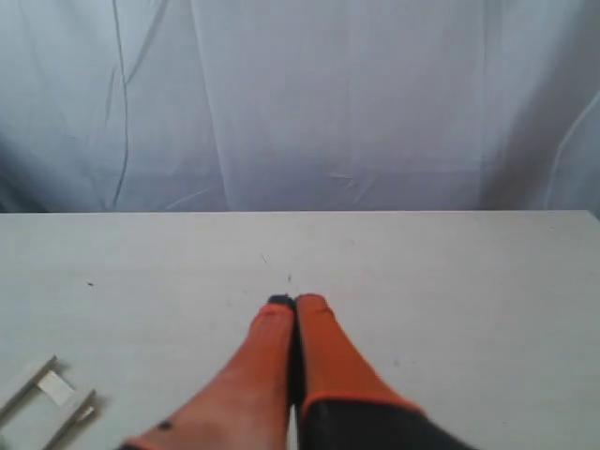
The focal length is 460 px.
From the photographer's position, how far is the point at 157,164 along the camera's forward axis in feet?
2.880

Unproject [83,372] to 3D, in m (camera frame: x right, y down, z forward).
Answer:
(-0.222, 0.172, 0.481)

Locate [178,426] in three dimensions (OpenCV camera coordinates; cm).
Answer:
(-1.6, 3.0, 6.3)

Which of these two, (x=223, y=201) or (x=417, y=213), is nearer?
(x=417, y=213)

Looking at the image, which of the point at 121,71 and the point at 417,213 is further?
the point at 121,71

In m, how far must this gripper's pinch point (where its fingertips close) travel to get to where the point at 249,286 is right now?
0.480

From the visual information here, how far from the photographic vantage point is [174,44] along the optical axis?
744mm

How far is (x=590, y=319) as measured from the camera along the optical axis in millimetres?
504

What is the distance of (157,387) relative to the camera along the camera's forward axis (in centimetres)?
45.9

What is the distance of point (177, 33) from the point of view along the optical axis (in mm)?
733

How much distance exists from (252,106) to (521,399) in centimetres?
57.5

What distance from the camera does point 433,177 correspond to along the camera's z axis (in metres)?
0.818

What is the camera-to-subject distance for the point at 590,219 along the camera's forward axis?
2.226 feet

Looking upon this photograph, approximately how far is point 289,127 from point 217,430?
2.483ft

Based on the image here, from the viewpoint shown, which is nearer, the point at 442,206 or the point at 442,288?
the point at 442,288

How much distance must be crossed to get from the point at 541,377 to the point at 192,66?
647mm

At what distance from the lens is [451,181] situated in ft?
2.684

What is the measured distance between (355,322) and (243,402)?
18.43 inches

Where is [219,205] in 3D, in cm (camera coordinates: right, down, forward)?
(-15.5, 0.0, 90.8)

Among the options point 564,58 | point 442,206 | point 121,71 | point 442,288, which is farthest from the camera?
point 442,206

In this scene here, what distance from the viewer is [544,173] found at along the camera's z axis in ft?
2.598

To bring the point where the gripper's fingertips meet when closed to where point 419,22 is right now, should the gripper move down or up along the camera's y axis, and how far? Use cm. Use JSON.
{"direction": "up", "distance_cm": 30.1}

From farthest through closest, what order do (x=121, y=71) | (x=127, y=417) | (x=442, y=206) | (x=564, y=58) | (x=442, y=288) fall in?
(x=442, y=206) → (x=121, y=71) → (x=564, y=58) → (x=442, y=288) → (x=127, y=417)

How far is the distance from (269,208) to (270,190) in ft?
0.132

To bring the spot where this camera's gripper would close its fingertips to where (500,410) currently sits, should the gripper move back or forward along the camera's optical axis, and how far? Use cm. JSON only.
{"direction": "forward", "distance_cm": 29.4}

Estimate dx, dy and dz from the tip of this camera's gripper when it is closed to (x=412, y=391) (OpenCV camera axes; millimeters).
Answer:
(107, 142, 317)

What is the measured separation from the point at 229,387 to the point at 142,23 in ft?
2.511
